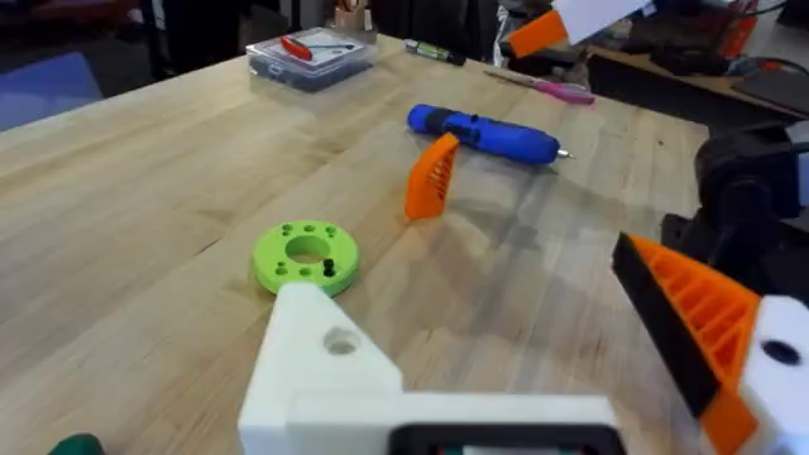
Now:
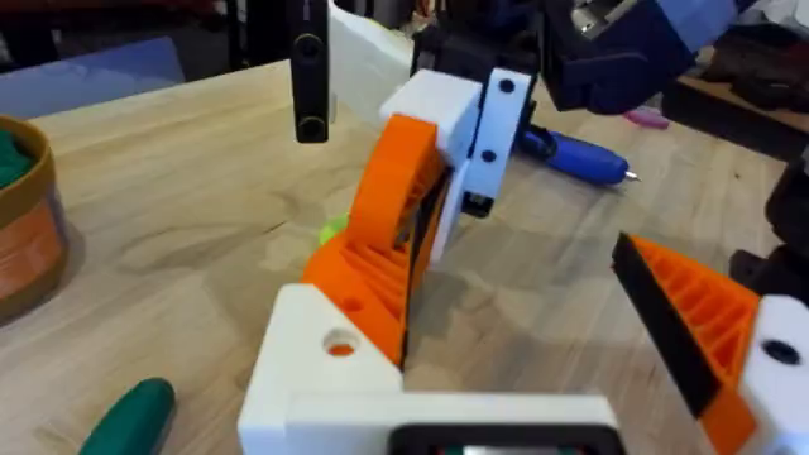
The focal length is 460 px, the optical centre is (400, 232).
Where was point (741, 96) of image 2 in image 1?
[659, 65]
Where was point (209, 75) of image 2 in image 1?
[131, 89]
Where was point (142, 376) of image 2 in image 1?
[63, 435]
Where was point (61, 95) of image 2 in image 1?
out of view
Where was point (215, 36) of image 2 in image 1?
[132, 47]
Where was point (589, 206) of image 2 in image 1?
[526, 187]
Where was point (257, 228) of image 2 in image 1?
[186, 251]
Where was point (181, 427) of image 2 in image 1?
out of view
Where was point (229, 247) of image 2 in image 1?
[156, 275]
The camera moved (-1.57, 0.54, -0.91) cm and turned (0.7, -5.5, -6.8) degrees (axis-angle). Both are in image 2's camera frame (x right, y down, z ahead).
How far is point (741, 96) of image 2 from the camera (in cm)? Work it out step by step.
Same point in image 1: (659, 65)
Lens distortion: small
Without the rotation = (659, 65) rotated by (-0.7, 5.5, 6.8) degrees = (739, 97)
Parallax in x = 739 - 741 = -2 px, too small to triangulate
Depth ≈ 154.3 cm
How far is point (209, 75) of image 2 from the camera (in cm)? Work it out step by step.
Same point in image 1: (131, 89)
Lens distortion: small
Without the rotation = (131, 89) rotated by (-0.7, 5.5, 6.8) degrees = (205, 75)
Parallax in x = 205 - 209 = -4 px, too small to triangulate
Depth ≈ 278.0 cm
